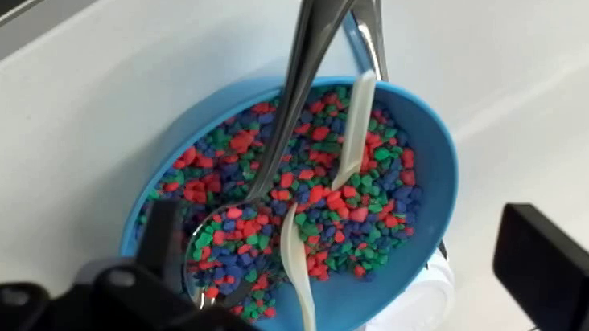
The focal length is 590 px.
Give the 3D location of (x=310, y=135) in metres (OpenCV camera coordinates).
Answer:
(0.008, -0.016, 0.322)

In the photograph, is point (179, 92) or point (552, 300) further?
point (179, 92)

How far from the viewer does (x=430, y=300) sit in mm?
433

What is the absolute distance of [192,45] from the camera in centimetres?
27.9

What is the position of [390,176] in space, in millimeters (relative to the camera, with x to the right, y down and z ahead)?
(55, 6, 353)

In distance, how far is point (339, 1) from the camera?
213 millimetres

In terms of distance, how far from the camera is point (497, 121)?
39.5 cm

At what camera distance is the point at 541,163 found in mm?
439

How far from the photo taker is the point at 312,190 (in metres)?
0.344

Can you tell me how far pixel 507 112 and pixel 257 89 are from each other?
0.581ft

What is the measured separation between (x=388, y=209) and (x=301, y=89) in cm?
14.6

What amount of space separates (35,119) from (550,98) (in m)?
0.316

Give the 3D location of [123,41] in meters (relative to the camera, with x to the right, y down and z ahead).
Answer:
(-0.078, -0.057, 0.264)

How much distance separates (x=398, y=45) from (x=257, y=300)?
0.593 feet

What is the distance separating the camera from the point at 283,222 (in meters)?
0.352

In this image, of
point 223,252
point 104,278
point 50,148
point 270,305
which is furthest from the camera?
point 270,305

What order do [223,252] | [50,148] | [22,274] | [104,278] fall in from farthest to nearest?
[223,252] > [22,274] > [50,148] > [104,278]

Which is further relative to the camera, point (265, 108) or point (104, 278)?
point (265, 108)

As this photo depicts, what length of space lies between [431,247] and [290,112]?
16.4cm

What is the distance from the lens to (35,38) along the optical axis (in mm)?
251

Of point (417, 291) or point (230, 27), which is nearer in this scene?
point (230, 27)

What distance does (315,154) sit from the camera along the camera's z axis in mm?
331

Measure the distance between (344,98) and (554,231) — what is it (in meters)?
0.178
